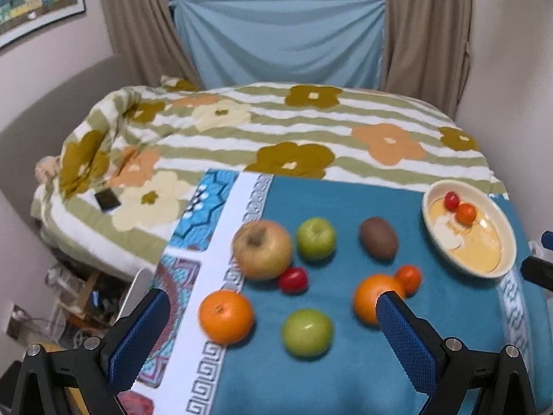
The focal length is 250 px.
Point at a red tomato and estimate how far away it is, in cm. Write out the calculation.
Pixel: (293, 279)
Edges: (278, 280), (309, 280)
Span in pixels = 309 - 278 = 31 px
Actual span ≈ 3.6 cm
Depth = focal length × actual span / span in pixels = 250 × 3.6 / 31 = 29.0 cm
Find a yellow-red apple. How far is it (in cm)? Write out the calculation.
Pixel: (262, 249)
Edges: (262, 219), (262, 280)
Span in pixels = 280 - 219 = 61 px
Actual span ≈ 7.0 cm
Depth = focal length × actual span / span in pixels = 250 × 7.0 / 61 = 28.7 cm
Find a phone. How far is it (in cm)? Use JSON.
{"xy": [107, 199], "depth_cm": 70.9}
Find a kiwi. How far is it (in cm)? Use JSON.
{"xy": [378, 238], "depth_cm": 29.7}
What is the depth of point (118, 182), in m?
0.779
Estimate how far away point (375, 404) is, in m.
0.193
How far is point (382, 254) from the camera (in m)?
0.294
